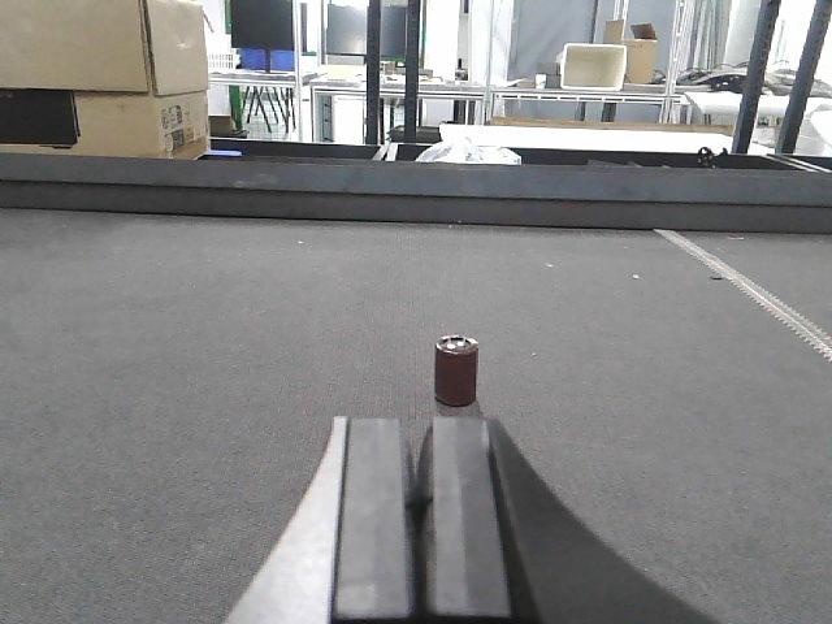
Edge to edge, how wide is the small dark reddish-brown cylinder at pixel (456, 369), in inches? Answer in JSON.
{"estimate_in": 1.2}
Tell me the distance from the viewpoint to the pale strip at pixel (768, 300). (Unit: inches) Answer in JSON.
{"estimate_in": 26.5}
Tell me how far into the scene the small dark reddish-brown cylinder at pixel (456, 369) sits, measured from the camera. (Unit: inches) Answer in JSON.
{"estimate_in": 18.3}
